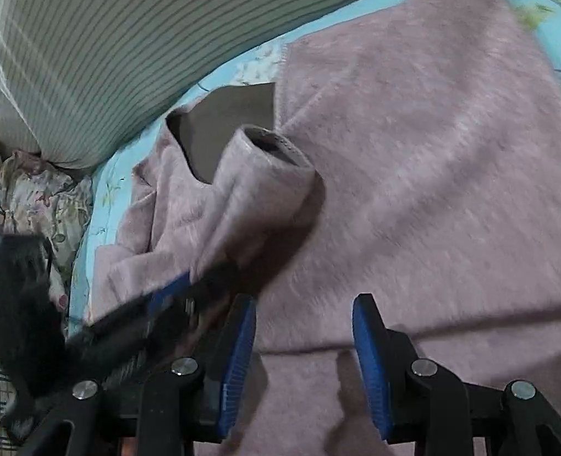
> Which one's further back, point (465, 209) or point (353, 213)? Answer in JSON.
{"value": "point (353, 213)"}
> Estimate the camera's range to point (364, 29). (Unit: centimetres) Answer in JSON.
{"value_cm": 20.6}
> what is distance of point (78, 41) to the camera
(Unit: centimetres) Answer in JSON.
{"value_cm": 28.1}
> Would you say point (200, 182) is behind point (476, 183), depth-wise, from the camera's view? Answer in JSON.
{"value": true}
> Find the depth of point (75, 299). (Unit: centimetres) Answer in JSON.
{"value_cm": 58.3}
